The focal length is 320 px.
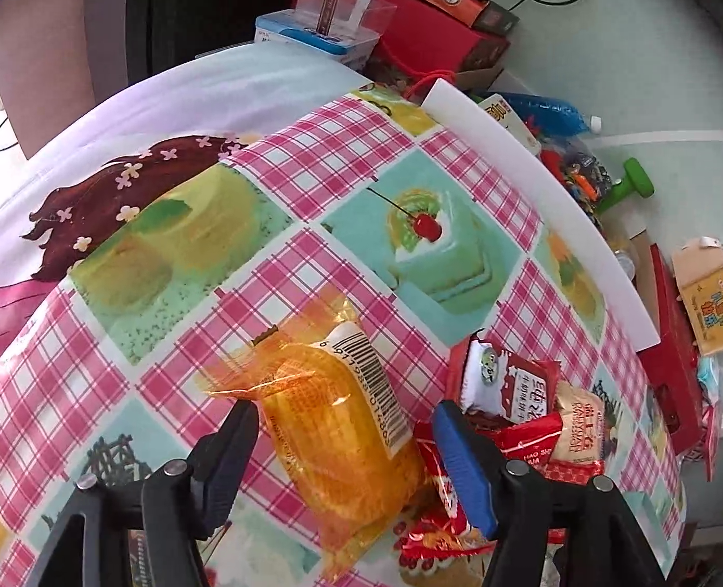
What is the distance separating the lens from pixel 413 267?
7.55 inches

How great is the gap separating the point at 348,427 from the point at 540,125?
538 mm

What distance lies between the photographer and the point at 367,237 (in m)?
0.187

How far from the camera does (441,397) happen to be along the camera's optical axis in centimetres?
16.8

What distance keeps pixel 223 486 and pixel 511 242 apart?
24.6 cm

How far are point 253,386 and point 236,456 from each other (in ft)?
0.182

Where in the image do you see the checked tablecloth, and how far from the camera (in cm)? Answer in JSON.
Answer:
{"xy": [345, 288], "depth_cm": 16.9}

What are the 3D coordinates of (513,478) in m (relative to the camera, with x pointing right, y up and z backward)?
(0.040, -0.046, -0.065)

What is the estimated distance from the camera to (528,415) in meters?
0.158

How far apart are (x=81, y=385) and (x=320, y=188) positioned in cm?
17.2

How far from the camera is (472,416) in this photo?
0.149 m

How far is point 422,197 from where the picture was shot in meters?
0.215

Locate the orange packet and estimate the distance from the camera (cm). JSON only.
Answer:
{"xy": [340, 428], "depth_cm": 10.8}

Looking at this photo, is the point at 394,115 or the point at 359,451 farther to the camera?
the point at 394,115

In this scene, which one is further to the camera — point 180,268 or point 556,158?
point 556,158

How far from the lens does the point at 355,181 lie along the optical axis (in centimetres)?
20.0

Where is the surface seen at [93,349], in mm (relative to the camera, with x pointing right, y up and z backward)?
(-126, -23, -110)

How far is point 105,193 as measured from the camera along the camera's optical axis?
137 millimetres

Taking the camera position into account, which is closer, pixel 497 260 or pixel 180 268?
pixel 180 268
